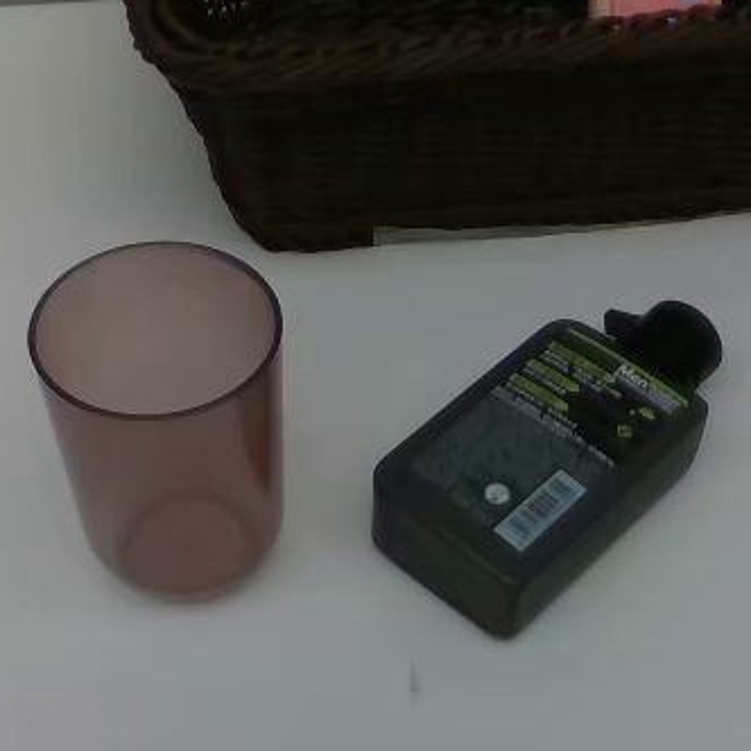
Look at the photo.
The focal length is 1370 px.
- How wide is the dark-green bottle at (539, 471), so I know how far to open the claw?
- I'd say 0.070 m.
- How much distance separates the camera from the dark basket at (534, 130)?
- It's roughly 0.499 m from the lens.
